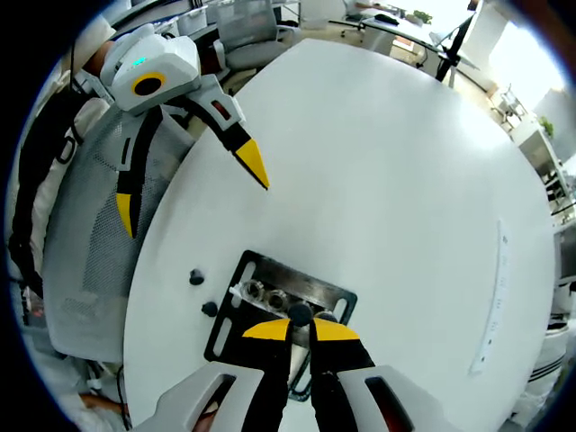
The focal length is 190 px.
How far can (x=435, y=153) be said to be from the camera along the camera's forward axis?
0.821 feet

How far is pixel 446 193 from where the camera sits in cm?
23.0

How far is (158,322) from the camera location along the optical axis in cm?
19.0

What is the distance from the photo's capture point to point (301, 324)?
11.6 centimetres

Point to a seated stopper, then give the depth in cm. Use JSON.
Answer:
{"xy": [299, 314], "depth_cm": 12.1}

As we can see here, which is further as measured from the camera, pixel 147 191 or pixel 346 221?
pixel 147 191

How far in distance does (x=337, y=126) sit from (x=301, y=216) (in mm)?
160

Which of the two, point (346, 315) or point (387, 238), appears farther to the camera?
point (387, 238)

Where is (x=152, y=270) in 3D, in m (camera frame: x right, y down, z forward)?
(-0.204, 0.057, 0.209)

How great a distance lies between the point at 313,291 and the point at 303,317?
4.3 centimetres

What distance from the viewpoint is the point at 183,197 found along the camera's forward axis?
0.235 metres

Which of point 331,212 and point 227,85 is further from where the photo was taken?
point 227,85

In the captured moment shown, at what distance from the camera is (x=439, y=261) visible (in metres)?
0.205

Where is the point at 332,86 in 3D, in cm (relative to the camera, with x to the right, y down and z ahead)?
(6.8, -27.8, 29.1)

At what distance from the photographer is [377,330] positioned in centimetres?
18.7

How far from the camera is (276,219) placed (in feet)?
0.733

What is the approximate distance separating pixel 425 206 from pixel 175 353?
403 mm

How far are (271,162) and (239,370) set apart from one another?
0.781 ft
